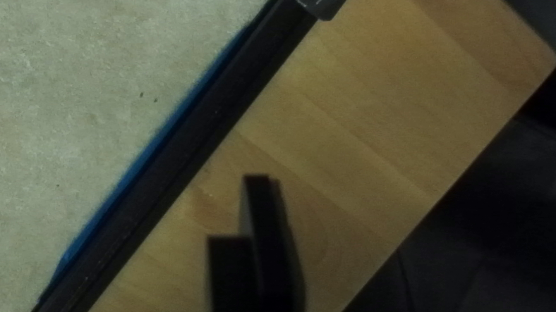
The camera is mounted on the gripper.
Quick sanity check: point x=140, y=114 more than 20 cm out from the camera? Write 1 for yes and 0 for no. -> 1
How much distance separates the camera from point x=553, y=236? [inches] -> 59.1 in
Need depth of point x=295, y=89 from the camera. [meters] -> 0.393 m
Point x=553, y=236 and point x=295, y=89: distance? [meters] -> 1.232 m
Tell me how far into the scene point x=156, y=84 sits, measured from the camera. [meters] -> 0.364 m
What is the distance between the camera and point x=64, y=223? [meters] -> 0.373 m
